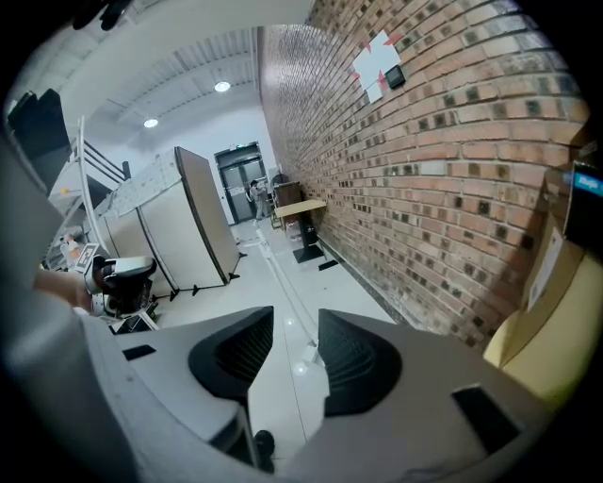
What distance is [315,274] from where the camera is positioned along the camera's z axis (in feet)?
5.247

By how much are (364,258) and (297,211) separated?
87.3 cm

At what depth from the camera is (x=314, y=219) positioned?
232.7 cm

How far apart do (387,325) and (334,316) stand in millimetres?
37

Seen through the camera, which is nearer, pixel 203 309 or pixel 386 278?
pixel 386 278

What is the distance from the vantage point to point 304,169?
80.06 inches

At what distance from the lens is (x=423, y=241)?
0.537m

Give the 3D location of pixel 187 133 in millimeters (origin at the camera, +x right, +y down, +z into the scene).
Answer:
(-4829, -4642, 4397)

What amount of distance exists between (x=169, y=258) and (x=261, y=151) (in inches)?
213.60

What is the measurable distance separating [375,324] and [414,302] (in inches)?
35.60

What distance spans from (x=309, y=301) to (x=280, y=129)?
11.697ft

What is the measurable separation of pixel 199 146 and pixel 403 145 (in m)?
7.241

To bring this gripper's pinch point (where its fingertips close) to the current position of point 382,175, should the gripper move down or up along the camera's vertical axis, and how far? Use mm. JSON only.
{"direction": "up", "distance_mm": 405}

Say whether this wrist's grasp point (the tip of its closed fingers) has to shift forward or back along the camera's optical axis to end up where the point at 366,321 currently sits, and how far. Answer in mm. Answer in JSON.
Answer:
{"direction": "back", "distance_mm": 26}

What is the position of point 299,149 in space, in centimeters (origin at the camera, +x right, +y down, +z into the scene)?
(2.8, -139.7, 199.3)

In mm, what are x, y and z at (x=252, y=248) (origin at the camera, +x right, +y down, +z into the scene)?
(-924, 185, 2814)

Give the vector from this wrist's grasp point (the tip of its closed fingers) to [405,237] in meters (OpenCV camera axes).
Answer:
(0.578, -0.065, 0.538)

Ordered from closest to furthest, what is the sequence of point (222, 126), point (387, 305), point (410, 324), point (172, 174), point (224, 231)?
point (410, 324), point (387, 305), point (172, 174), point (224, 231), point (222, 126)

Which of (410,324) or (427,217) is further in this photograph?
(410,324)

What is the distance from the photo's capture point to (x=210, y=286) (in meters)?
1.723

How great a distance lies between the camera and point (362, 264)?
46.39 inches

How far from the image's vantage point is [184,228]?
142.1 cm

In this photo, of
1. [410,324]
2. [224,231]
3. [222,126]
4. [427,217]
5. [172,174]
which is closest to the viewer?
[427,217]

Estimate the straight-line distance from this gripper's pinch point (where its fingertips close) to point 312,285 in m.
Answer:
1.400

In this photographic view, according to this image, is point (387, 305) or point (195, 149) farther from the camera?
point (195, 149)

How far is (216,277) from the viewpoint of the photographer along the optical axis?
167.5cm

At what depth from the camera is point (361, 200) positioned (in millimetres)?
953
